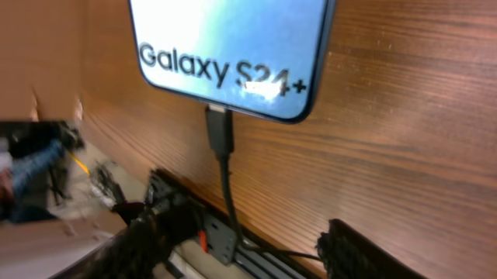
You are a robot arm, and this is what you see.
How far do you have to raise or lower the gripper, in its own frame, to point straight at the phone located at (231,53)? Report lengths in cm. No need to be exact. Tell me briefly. Shift 6cm up to line up.
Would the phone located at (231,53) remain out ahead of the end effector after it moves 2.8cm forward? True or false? false
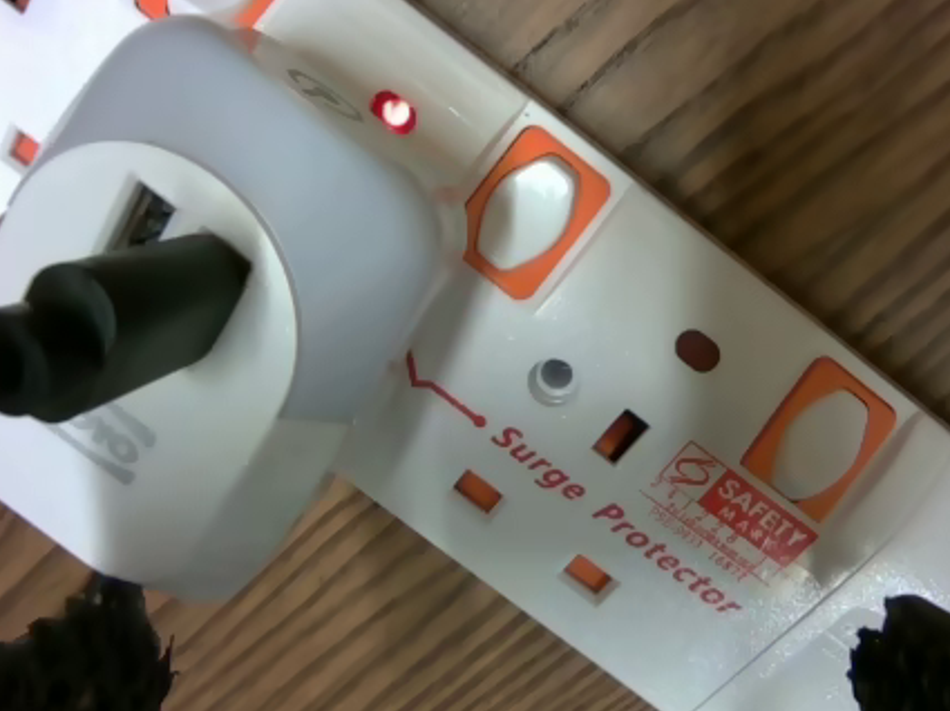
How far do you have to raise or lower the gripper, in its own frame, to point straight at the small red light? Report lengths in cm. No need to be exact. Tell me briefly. Shift 6cm up to line up.
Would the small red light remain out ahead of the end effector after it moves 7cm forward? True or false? false
